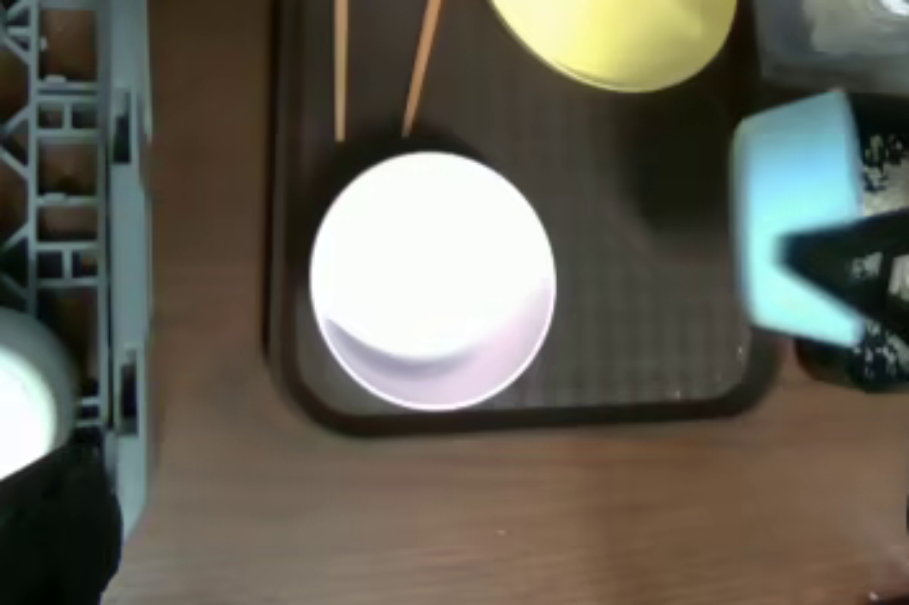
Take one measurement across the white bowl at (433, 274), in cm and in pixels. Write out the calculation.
Physical size: about 12.0 cm
Edges: (432, 153), (432, 408)
Apparent size = 408 - 153 = 255 px
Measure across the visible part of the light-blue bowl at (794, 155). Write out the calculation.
Physical size: about 5.1 cm
Edges: (732, 221), (853, 219)
Apparent size = sqrt((853 - 732)^2 + (221 - 219)^2) = 121 px
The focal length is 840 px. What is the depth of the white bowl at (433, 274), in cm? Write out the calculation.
Distance = focal length * physical size / apparent size = 840 * 12.0 / 255 = 39.5 cm
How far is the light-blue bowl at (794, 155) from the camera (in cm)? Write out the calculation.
Distance = focal length * physical size / apparent size = 840 * 5.1 / 121 = 35.4 cm
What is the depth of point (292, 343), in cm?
40.5
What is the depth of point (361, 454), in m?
0.410
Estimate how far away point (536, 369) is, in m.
0.451
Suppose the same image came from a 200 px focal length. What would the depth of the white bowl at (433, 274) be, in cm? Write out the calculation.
Distance = focal length * physical size / apparent size = 200 * 12.0 / 255 = 9.4 cm
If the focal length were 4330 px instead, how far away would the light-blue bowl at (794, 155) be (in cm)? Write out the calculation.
Distance = focal length * physical size / apparent size = 4330 * 5.1 / 121 = 182.5 cm
